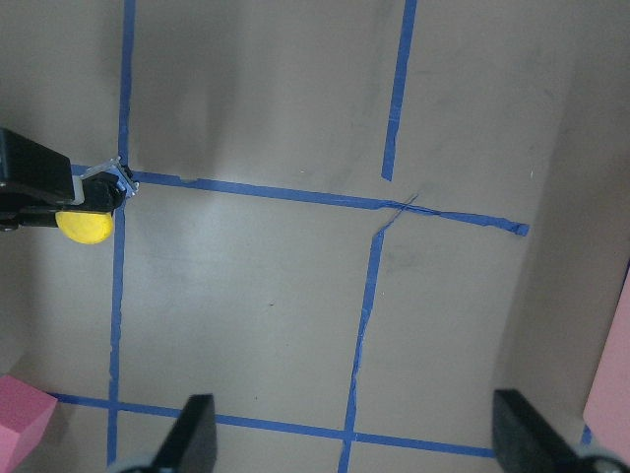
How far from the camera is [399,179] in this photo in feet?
1.36

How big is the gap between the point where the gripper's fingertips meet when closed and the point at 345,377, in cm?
30.5

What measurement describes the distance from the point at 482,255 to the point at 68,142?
0.40 m

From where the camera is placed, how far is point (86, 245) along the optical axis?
43.9cm

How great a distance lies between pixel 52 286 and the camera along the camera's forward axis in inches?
17.66

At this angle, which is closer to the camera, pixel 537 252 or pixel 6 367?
pixel 537 252

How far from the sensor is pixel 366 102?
404 mm

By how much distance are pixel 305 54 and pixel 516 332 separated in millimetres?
323

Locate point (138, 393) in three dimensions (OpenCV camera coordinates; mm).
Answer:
(-182, 159, 466)

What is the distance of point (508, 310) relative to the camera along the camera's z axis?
1.424 ft

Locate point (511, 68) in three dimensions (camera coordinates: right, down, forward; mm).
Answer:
(168, -146, 393)

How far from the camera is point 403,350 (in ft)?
1.46

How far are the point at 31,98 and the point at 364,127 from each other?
0.996ft

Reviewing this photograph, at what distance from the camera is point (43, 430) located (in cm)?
47.0

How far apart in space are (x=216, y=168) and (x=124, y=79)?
0.366 ft

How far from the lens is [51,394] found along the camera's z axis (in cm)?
47.0

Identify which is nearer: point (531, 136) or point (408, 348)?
point (531, 136)

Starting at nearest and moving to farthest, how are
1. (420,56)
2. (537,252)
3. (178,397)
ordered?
(420,56), (537,252), (178,397)

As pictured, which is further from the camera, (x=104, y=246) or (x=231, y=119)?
(x=104, y=246)

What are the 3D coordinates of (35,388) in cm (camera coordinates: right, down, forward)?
(-28.8, 15.5, 46.8)

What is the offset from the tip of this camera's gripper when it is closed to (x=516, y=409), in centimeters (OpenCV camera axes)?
(4.5, -0.9, -3.1)

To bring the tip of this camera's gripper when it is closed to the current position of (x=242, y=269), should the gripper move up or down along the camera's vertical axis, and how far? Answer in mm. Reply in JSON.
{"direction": "up", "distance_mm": 28}

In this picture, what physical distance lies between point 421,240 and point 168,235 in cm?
23.8

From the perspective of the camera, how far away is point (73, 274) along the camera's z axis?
445 millimetres

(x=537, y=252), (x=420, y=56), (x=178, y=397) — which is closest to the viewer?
(x=420, y=56)

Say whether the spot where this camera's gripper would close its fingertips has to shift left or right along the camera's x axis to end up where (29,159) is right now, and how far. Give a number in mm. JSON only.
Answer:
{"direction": "left", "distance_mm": 161}

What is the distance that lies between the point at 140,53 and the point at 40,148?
193 mm
